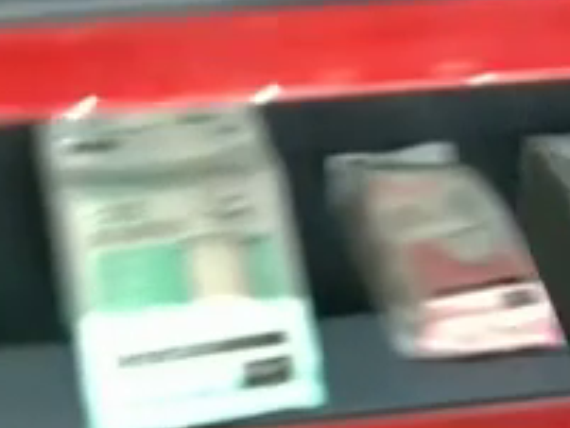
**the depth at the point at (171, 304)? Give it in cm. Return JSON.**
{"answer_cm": 67.4}

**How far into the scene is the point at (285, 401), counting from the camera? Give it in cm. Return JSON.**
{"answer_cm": 69.3}

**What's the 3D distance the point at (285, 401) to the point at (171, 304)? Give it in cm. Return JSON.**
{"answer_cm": 10.9}

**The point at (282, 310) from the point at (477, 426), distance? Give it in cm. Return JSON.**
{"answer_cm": 18.3}

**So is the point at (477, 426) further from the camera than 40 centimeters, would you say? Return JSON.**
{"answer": true}

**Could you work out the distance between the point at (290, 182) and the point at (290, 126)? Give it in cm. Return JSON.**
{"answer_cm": 5.4}

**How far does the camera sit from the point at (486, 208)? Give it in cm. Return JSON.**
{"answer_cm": 82.3}

